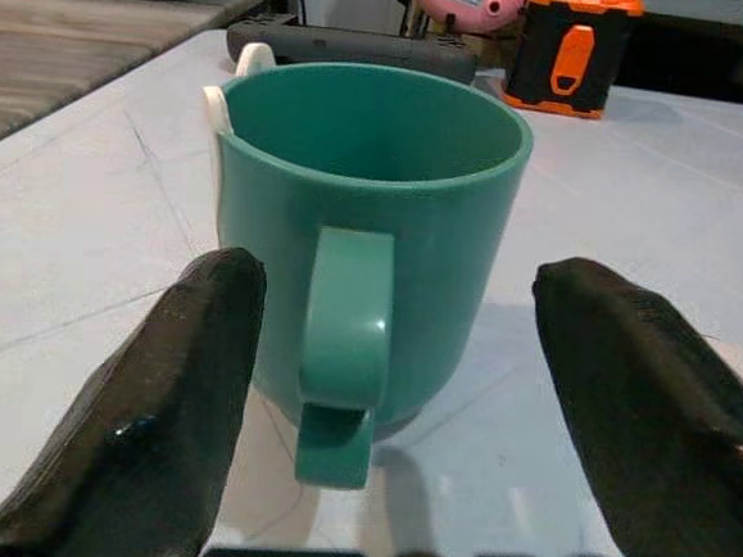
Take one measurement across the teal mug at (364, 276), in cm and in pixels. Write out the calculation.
True size ≈ 7.1 cm
Endpoints: (219, 229), (474, 313)
Size in the image = √((474 − 219)² + (313 − 229)²) = 268 px
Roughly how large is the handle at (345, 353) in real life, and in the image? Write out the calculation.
True size ≈ 4.9 cm
Endpoints: (329, 486), (361, 231)
Size in the image = √((361 − 329)² + (486 − 231)²) = 257 px
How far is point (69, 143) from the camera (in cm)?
28.9
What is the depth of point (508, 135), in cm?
14.3
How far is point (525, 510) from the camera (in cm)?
14.9
